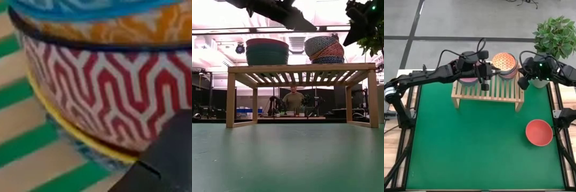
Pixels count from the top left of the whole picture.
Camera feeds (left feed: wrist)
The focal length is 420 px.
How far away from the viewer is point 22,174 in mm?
203

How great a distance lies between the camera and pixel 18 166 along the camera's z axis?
0.205m

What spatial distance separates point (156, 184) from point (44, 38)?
63mm

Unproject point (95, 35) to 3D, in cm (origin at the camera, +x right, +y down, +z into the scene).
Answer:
(0.0, -1.6, 11.0)

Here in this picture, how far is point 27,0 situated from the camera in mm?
114

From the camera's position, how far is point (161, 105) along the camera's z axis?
0.117m

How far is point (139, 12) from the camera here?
0.330 ft

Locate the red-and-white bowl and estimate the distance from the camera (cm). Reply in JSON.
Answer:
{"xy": [183, 82], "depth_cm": 10.9}

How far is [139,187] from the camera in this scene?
0.223 ft

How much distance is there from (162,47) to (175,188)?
0.046 meters

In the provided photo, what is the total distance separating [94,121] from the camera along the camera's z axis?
13.1 cm

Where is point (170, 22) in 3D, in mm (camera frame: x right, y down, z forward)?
(18, -18, 101)

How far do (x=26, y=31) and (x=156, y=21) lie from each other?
0.134 ft

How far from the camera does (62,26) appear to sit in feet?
0.370

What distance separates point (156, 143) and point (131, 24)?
0.033m
